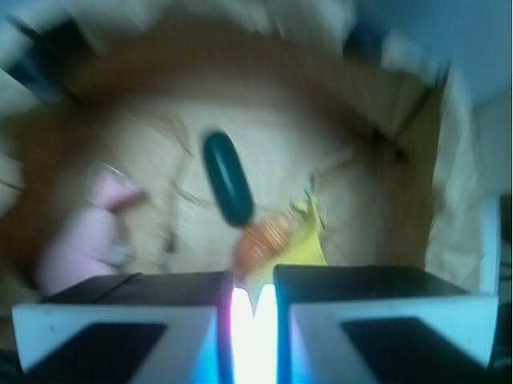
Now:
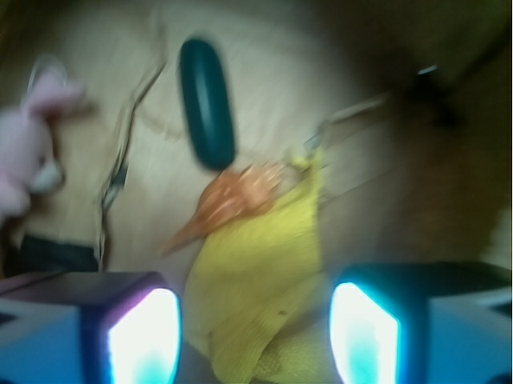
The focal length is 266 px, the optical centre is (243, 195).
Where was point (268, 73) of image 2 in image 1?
[265, 145]
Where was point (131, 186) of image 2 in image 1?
[183, 248]
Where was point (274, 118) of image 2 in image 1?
[277, 176]
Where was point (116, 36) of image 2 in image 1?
[151, 141]
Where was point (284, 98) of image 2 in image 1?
[281, 160]
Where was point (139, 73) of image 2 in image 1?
[173, 164]
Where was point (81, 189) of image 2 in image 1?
[146, 257]
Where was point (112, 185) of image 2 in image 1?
[169, 250]
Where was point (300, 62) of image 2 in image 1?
[287, 132]
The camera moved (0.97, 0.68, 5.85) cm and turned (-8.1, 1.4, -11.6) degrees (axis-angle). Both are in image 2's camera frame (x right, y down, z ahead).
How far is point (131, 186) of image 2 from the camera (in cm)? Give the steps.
In image 1: (183, 248)
Lens distortion: small
With the camera's turn undone = (183, 248) rotated by (8.1, -1.4, 11.6) degrees = (171, 197)
Disparity in x = 171 − 131 = 40 px
Pixels from centre = 171 − 243 = -72 px
Depth = (focal length × move right − pixels from centre × move ahead) / disparity = (266 × 0.97 − (-72) × 5.85) / 40 = (258.02 − (-421.2)) / 40 = 679.22 / 40 = 17.0 cm
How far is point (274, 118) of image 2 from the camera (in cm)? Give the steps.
In image 1: (277, 176)
Lens distortion: small
With the camera's turn undone = (277, 176) rotated by (8.1, -1.4, 11.6) degrees = (278, 145)
Disparity in y = 145 − 118 = 27 px
Pixels from centre = 145 − 195 = -50 px
Depth = (focal length × move down − pixels from centre × move ahead) / disparity = (266 × 0.68 − (-50) × 5.85) / 27 = (180.88 − (-292.5)) / 27 = 473.38 / 27 = 17.5 cm
